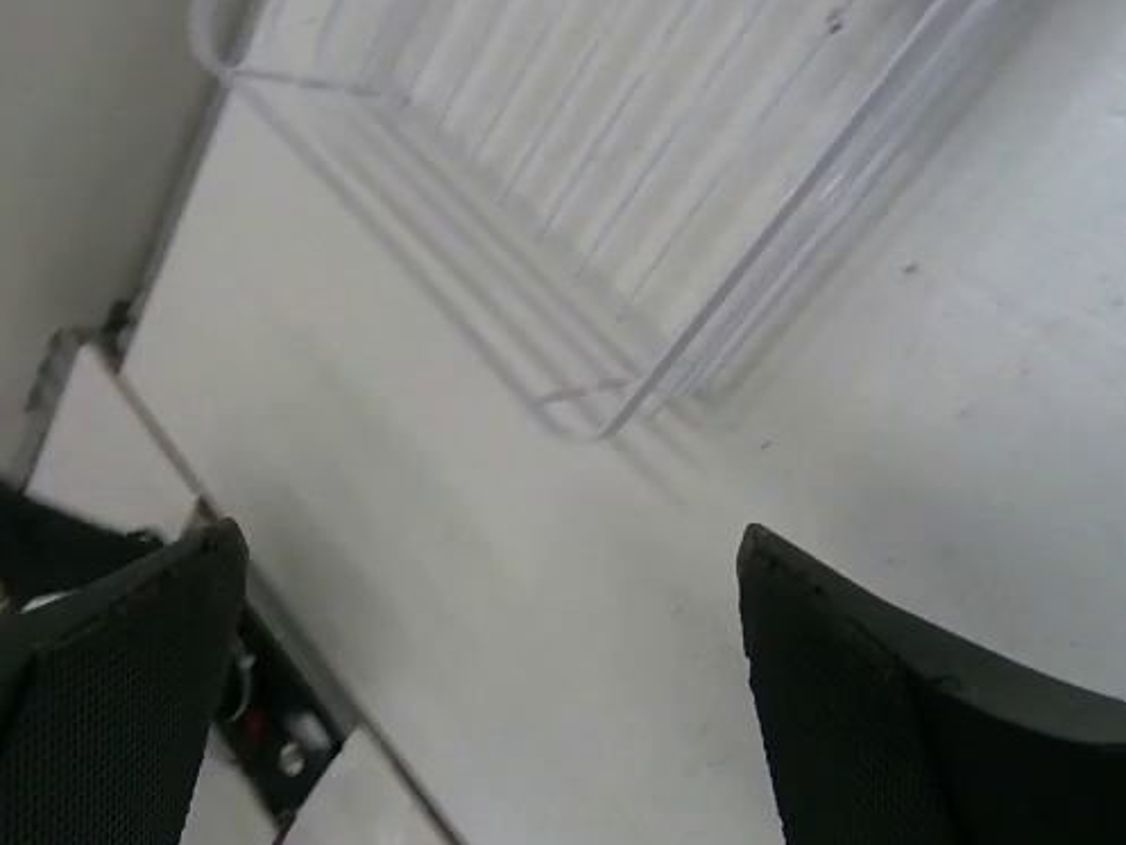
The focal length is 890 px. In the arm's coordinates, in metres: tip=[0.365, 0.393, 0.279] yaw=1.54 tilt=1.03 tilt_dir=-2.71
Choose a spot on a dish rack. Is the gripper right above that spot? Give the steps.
Dish rack: pixel (594, 105)
Where the gripper would land: (895, 481)
Error right in the image ≈ -0.139 m
Error up in the image ≈ 0.178 m
Image right, in the arm's axes = (cos(yaw), sin(yaw)) = (cos(1.54), sin(1.54)) = (0.031, 1.000)
Image up, in the arm's axes = (-sin(yaw), cos(yaw)) = (-1.000, 0.031)
Move = error right · image right + error up · image up = -0.139 · (0.031, 1.000) + 0.178 · (-1.000, 0.031) = (-0.182, -0.133) m
Goal = tip + move = (0.365, 0.393) + (-0.182, -0.133) = (0.183, 0.260) m
Distance to move = √((-0.182)² + (-0.133)²) = 0.225 m
Lined up (within 0.02 m)? 0.225 ≥ 0.02, so no
